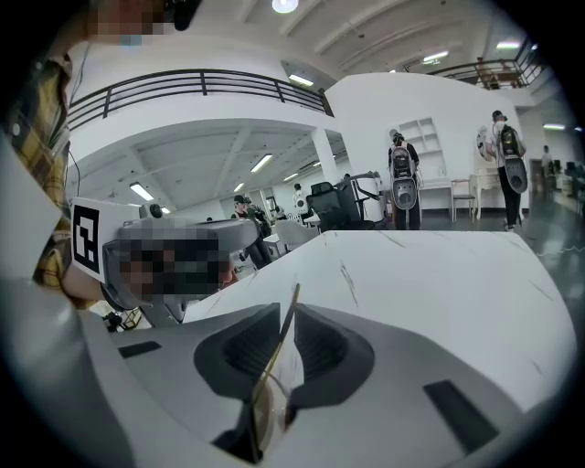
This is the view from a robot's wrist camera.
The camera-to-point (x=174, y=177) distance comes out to 266 cm.
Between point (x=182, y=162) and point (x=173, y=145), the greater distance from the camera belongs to point (x=182, y=162).
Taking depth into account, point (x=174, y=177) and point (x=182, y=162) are 77 cm apart.
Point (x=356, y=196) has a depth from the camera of 200 cm.
